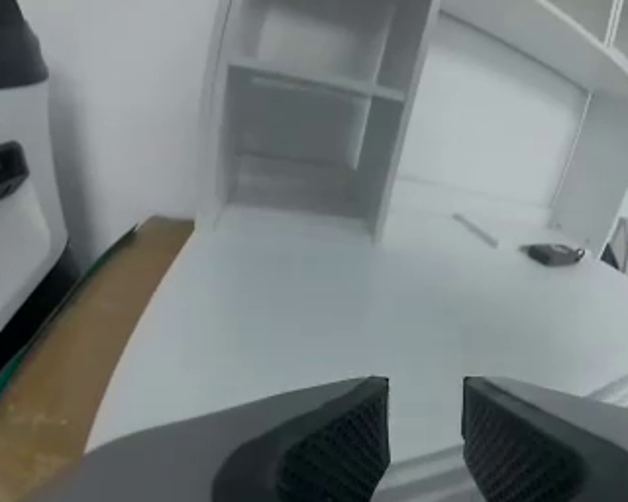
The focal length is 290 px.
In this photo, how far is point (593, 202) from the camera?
605 millimetres

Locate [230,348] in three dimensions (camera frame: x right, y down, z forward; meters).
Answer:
(-0.077, 0.086, 0.275)

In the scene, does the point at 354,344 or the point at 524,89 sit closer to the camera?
the point at 354,344

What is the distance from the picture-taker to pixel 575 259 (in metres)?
0.53

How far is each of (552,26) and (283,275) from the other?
0.68 metres

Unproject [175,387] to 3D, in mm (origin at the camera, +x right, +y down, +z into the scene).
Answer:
(-113, 104, 232)

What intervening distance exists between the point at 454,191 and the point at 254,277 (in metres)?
0.59

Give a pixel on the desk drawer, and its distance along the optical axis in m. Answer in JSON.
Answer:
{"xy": [409, 489], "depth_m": 0.174}

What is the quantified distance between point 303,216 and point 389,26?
461 mm

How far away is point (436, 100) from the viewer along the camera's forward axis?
62.0 centimetres

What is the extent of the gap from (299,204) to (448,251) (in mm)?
316

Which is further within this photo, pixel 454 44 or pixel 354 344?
pixel 454 44

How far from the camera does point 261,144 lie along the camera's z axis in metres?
0.66

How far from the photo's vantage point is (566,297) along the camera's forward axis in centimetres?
38.9

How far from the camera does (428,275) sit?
0.42 metres

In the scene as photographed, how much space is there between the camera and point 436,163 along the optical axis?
69.4cm

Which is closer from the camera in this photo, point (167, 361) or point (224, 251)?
point (167, 361)

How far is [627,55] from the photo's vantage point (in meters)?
0.42
